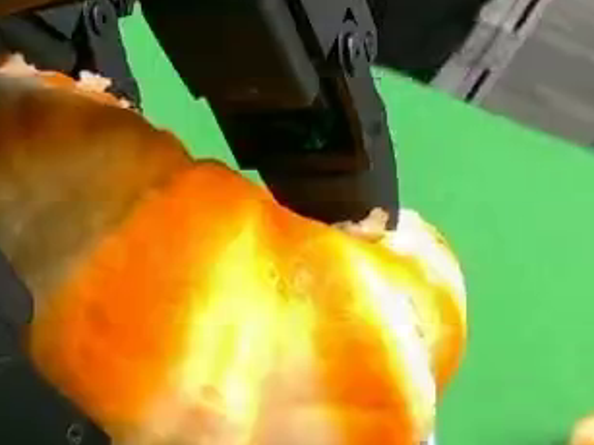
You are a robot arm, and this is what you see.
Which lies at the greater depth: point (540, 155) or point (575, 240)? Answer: point (540, 155)
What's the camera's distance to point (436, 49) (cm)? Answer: 99.8 cm
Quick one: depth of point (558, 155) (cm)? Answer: 54.7 cm
